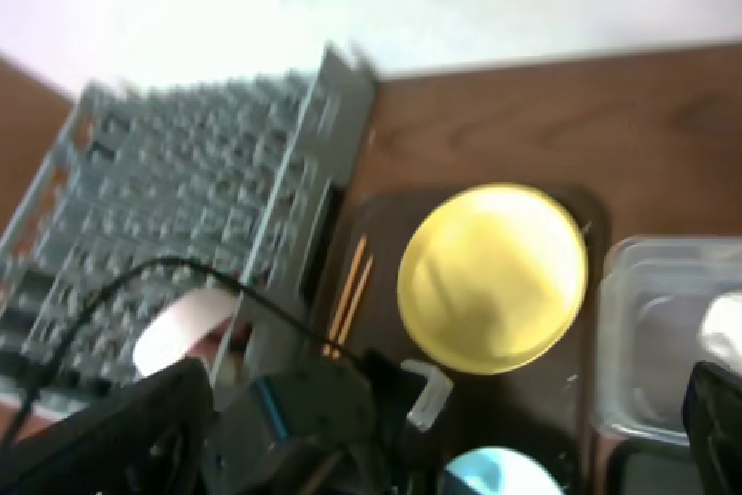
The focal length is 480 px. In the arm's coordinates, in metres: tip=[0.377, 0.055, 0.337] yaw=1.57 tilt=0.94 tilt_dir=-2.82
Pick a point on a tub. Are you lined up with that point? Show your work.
Tub: at (639, 331)
Spot straight below the gripper: (615, 440)
Gap right in the image ≈ 0.031 m
Gap up in the image ≈ 0.085 m
Image right, in the arm's axes = (cos(yaw), sin(yaw)) = (cos(1.57), sin(1.57)) = (0.001, 1.000)
Image up, in the arm's axes = (-sin(yaw), cos(yaw)) = (-1.000, 0.001)
Move = gap right × image right + gap up × image up = 0.031 × (0.001, 1.000) + 0.085 × (-1.000, 0.001) = (-0.085, 0.031) m
Target = tip + move = (0.377, 0.055) + (-0.085, 0.031) = (0.292, 0.086) m
Distance to move = √((-0.085)² + 0.031²) = 0.090 m
Lined up (within 0.02 m)? 0.090 ≥ 0.02, so no
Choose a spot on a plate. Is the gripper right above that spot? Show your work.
Plate: at (489, 276)
Spot straight below the gripper: (615, 440)
Gap right in the image ≈ -0.099 m
Gap up in the image ≈ 0.151 m
Image right, in the arm's axes = (cos(yaw), sin(yaw)) = (cos(1.57), sin(1.57)) = (0.001, 1.000)
Image up, in the arm's axes = (-sin(yaw), cos(yaw)) = (-1.000, 0.001)
Move = gap right × image right + gap up × image up = -0.099 × (0.001, 1.000) + 0.151 × (-1.000, 0.001) = (-0.151, -0.099) m
Target = tip + move = (0.377, 0.055) + (-0.151, -0.099) = (0.226, -0.044) m
Distance to move = √((-0.151)² + (-0.099)²) = 0.181 m
Lined up (within 0.02 m)? 0.181 ≥ 0.02, so no
